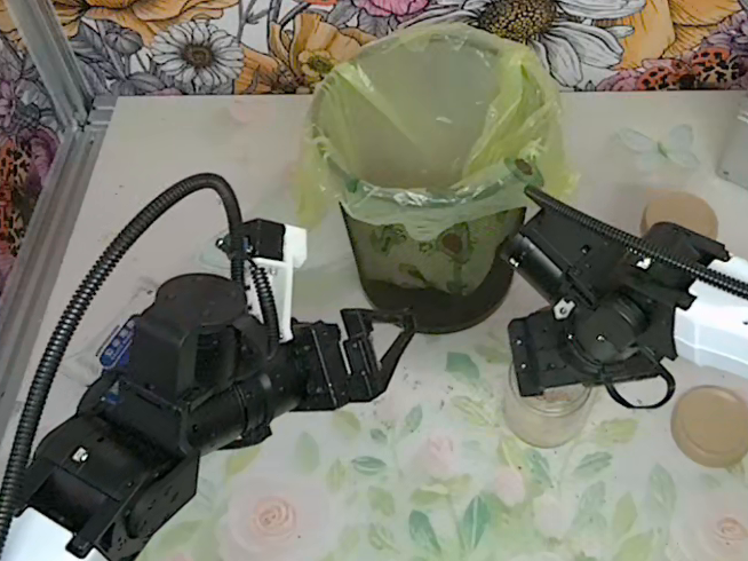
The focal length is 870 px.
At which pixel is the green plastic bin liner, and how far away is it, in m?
(436, 132), 0.941 m
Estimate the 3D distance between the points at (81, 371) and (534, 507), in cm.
50.5
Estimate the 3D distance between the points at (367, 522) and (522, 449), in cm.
17.4
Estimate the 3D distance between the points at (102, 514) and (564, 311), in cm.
40.3
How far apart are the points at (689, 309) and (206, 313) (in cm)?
30.3
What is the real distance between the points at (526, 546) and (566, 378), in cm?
22.7
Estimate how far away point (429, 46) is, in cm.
92.0
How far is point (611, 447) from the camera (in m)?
0.917
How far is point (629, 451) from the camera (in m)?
0.918
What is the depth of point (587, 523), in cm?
86.2
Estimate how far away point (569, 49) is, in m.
1.221
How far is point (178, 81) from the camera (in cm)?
126.4
